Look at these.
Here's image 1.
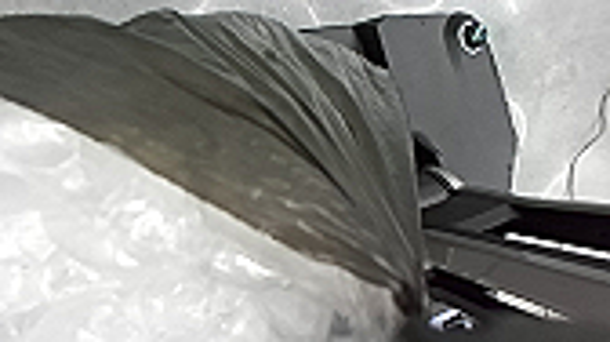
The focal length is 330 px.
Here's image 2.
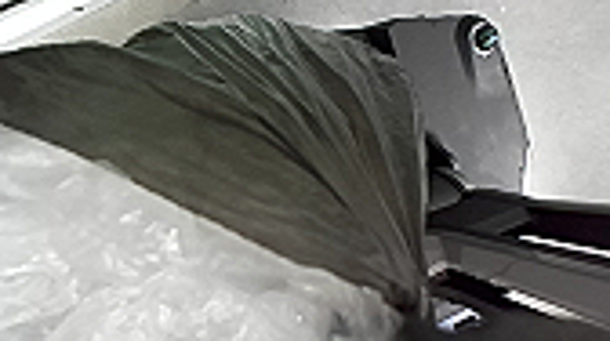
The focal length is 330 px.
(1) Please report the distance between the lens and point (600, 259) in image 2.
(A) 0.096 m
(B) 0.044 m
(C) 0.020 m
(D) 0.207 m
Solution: (D) 0.207 m
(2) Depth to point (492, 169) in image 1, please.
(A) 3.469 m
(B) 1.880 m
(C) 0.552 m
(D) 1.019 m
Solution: (C) 0.552 m
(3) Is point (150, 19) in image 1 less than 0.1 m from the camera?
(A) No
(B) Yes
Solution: (A) No
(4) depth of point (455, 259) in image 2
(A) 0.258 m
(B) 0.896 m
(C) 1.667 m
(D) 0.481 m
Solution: (A) 0.258 m
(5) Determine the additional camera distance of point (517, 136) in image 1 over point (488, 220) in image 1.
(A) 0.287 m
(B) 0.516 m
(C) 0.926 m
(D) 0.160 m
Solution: (A) 0.287 m
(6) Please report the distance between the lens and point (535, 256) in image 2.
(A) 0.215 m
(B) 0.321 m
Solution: (A) 0.215 m
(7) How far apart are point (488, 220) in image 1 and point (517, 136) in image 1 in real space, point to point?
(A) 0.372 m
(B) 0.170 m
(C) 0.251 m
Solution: (A) 0.372 m
